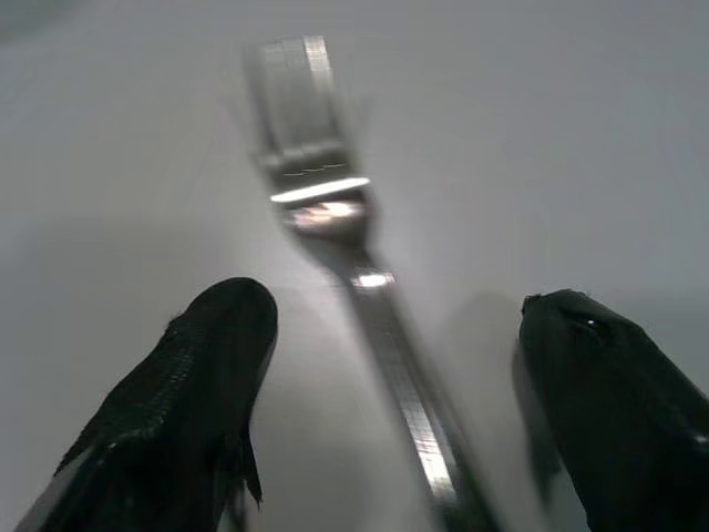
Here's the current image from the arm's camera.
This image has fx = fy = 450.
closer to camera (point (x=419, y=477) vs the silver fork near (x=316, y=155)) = point (x=419, y=477)
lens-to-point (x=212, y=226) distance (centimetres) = 12
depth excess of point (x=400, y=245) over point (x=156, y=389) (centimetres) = 5
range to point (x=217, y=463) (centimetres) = 7
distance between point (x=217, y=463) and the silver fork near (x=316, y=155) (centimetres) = 8
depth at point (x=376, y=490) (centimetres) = 9
